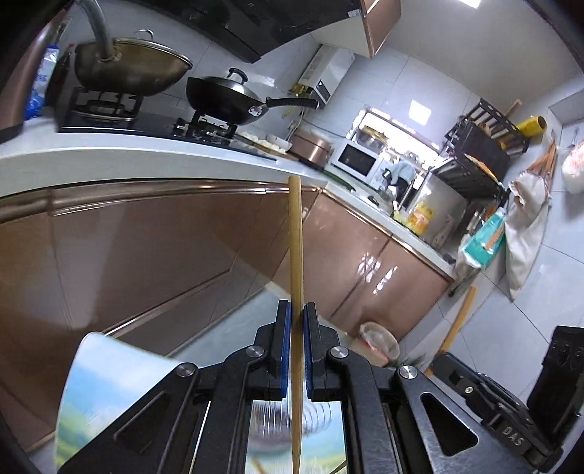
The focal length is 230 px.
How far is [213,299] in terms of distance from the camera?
785 millimetres

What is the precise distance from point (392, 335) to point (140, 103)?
1.52 meters

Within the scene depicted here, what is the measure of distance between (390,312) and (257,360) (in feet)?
4.19

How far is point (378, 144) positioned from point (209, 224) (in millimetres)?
1486

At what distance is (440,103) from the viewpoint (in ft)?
3.94

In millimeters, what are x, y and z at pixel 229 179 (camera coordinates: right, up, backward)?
(-148, 150, -461)

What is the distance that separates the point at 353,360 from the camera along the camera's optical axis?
2.94 inches

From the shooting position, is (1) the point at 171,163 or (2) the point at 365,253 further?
(2) the point at 365,253

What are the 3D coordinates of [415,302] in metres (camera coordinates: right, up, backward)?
(0.667, -0.302, -1.110)

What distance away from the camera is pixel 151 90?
0.33 m

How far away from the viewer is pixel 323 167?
1.52 metres

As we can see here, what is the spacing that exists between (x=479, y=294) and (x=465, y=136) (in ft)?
2.75

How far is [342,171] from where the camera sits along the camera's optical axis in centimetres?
160.8

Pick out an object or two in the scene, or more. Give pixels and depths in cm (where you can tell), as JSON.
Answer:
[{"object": "landscape-print table", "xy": [95, 368]}, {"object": "bamboo chopstick", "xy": [295, 237], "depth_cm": 13.6}]

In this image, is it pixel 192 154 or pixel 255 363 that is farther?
pixel 192 154

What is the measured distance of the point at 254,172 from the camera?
0.52 m

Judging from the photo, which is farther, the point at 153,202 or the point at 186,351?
the point at 186,351

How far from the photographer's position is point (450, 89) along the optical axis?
1.12 m
